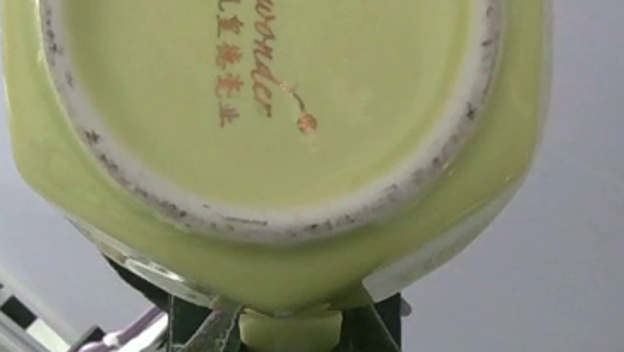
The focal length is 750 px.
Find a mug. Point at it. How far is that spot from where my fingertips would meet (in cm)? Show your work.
Where the fingertips would meet: at (305, 305), depth ~ 14.9 cm
Mug: at (276, 24), depth ~ 7.6 cm
Forward = object depth - fingertip depth = 7.6 - 14.9 = -7.3 cm
Right of the fingertips ~ 0.0 cm
Down from the fingertips ~ -3.8 cm
Total distance = sqrt(forward**2 + right**2 + down**2) = sqrt((-7.3)**2 + 0.0**2 + (-3.8)**2) = 8.2 cm
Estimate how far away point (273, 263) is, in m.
0.081
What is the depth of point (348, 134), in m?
0.076
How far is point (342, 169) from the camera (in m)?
0.076
